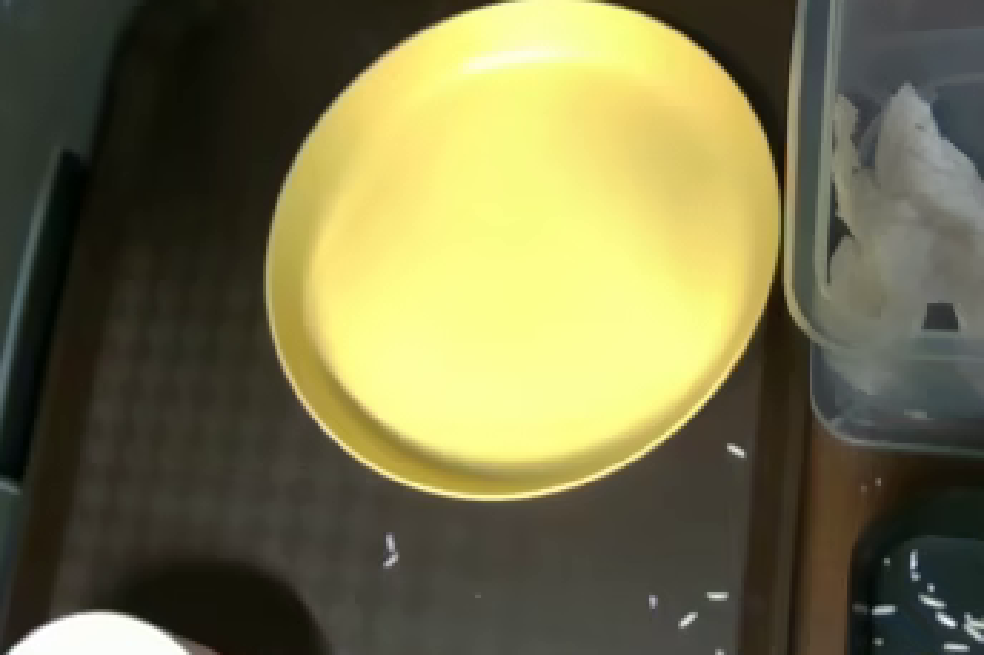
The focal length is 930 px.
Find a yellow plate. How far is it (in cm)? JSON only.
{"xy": [524, 233], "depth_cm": 34.2}
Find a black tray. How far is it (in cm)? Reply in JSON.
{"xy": [945, 530], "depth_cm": 27.6}
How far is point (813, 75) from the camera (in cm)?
23.2
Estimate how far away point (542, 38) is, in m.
0.349
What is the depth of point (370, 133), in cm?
36.7
